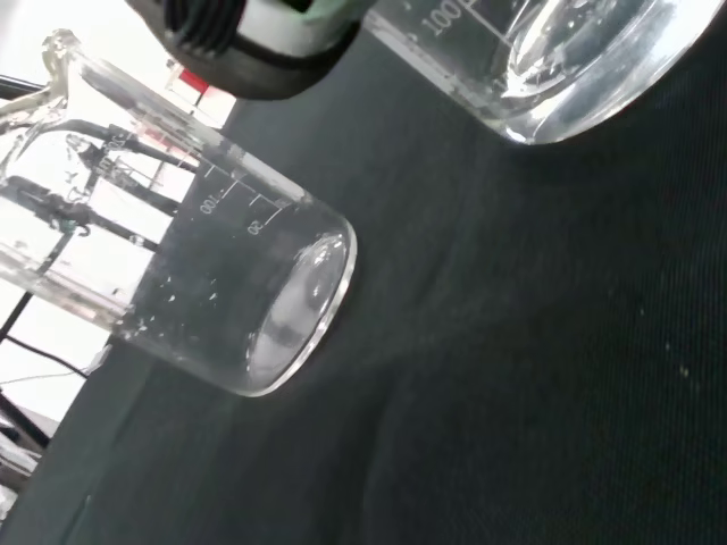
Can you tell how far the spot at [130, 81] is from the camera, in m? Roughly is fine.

0.18

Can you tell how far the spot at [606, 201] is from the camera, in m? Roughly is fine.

0.12

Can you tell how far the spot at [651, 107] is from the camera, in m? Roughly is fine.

0.12

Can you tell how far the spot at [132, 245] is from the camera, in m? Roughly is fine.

0.18

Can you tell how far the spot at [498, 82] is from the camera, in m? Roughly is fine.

0.14

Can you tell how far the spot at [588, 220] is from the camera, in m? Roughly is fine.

0.12

